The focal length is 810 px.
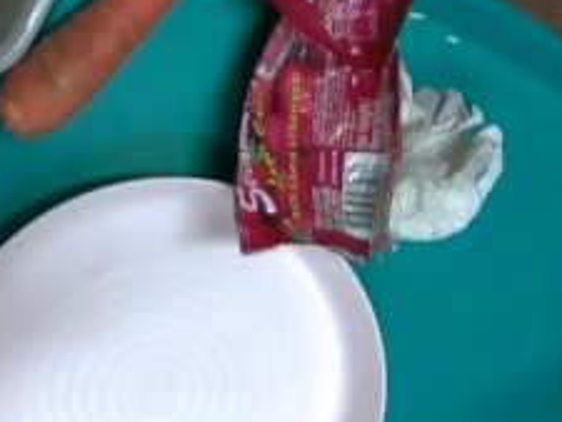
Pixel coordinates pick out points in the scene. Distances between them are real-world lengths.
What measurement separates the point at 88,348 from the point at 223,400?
2.48 inches

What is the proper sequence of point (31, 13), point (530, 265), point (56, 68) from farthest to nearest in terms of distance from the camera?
point (530, 265)
point (56, 68)
point (31, 13)

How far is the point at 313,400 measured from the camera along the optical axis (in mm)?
358

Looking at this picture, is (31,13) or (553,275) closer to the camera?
(31,13)

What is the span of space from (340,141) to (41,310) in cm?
13.5

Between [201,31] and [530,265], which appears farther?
[530,265]

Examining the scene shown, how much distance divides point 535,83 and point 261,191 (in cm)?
14.6

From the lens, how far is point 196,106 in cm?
33.2

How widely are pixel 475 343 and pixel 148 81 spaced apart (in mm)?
191

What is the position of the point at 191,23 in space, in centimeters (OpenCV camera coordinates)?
(-3.7, -7.5, 32.6)

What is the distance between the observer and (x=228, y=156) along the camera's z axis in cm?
34.0

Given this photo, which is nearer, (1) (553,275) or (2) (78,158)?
(2) (78,158)

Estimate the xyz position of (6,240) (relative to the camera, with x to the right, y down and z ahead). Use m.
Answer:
(-0.109, 0.012, 0.311)

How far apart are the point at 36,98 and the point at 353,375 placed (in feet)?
0.580

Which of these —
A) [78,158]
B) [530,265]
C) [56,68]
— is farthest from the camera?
[530,265]

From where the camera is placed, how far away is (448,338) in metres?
0.389

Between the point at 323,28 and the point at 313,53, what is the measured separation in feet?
0.037

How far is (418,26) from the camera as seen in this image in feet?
1.188

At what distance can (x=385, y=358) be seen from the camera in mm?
380

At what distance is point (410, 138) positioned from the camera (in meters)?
0.330

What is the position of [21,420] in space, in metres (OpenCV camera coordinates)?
(-0.105, 0.086, 0.317)

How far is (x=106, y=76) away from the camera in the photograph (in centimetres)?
29.5

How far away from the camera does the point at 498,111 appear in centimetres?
38.2
